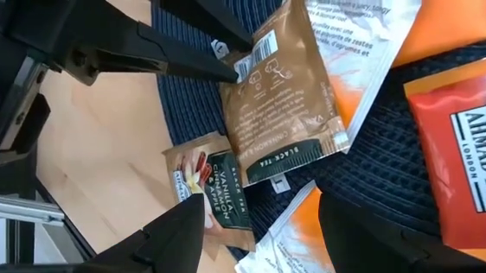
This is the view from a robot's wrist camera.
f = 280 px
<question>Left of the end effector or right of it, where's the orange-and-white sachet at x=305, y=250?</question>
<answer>right</answer>
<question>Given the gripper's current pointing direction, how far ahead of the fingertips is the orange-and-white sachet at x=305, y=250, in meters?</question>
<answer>approx. 0.016 m</answer>
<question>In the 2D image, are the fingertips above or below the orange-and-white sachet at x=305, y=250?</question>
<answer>above</answer>
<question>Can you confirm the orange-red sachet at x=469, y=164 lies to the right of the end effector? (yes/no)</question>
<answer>yes</answer>
